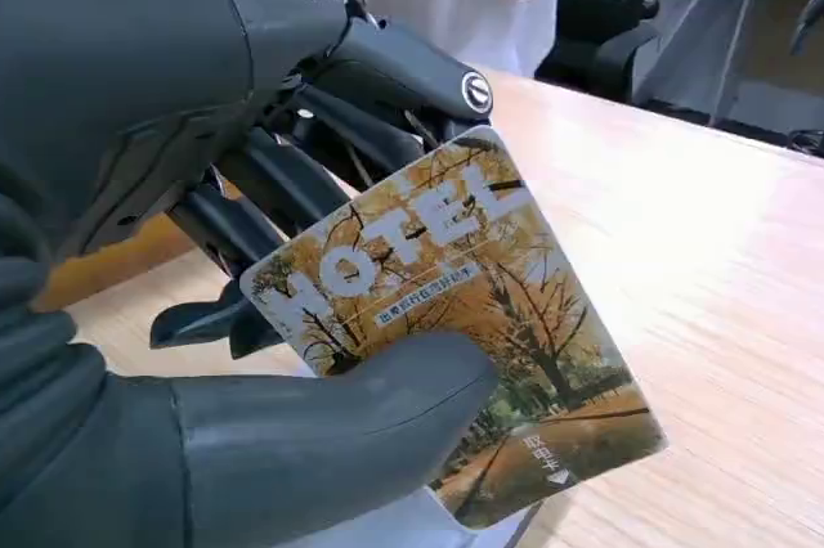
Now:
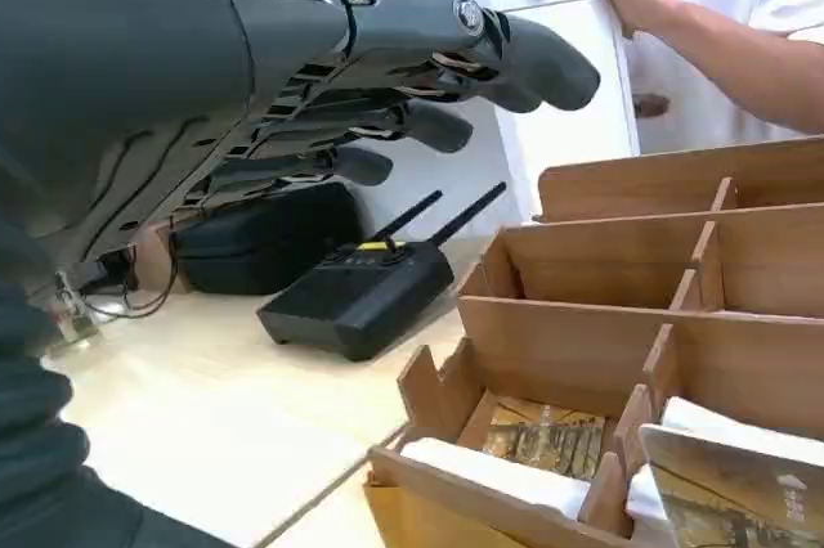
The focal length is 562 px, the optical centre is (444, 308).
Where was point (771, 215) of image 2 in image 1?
out of view
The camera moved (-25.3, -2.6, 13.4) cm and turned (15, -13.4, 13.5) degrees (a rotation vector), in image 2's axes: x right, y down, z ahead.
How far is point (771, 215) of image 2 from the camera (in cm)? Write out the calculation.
Same point in image 1: out of view, so can't triangulate
Depth by eye ~ 21.7 cm
